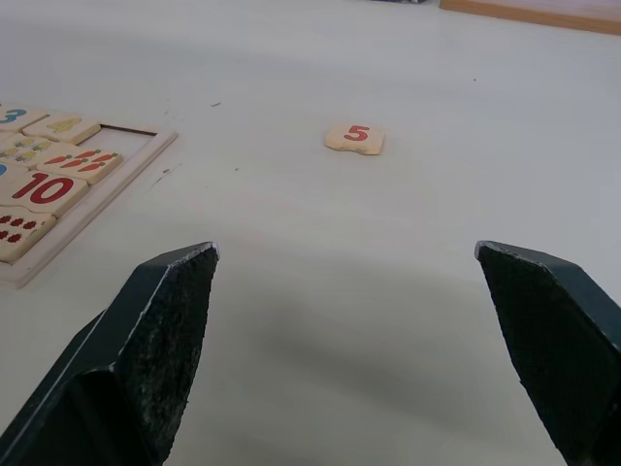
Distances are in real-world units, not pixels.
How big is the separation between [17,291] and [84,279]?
0.078 feet

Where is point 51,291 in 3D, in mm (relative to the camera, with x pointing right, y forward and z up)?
(-101, 147, -23)

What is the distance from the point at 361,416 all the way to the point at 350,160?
0.487 feet

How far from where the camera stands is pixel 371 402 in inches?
4.41

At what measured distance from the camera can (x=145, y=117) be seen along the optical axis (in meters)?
0.252

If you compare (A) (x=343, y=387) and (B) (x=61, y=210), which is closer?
(A) (x=343, y=387)

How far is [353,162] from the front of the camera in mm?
222

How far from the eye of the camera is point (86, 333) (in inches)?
2.39

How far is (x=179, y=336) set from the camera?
0.245 feet

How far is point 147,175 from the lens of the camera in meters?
0.206

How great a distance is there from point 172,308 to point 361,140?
190 mm

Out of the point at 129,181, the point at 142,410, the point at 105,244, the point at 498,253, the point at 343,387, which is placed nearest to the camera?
the point at 142,410

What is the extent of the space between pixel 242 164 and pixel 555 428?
0.608ft

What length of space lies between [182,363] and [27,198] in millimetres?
158

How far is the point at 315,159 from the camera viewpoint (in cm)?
22.2

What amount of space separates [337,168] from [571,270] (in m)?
0.154

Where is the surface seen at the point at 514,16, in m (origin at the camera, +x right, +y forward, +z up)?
(0.261, 0.475, 0.276)

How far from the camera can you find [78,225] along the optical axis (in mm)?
172

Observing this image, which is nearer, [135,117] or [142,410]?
[142,410]

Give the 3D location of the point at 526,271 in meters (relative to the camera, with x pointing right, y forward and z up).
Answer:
(0.046, 0.080, -0.008)

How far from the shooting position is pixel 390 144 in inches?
9.36

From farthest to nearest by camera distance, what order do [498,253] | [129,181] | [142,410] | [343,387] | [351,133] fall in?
1. [351,133]
2. [129,181]
3. [343,387]
4. [498,253]
5. [142,410]

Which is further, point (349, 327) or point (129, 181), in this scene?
point (129, 181)
